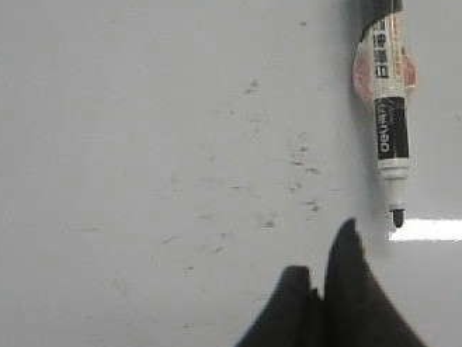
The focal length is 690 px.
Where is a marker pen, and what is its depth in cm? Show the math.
Position in the image: (384, 68)
Opposite edges: (353, 77), (414, 77)
Size in pixels = 414 - 353 = 61 px
True size ~ 2.9 cm
Depth = focal length * true size / size in pixels = 690 * 2.9 / 61 = 32.8 cm
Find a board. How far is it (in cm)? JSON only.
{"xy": [49, 62], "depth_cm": 34.1}
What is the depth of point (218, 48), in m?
0.341
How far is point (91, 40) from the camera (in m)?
0.343
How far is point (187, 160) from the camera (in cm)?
33.2
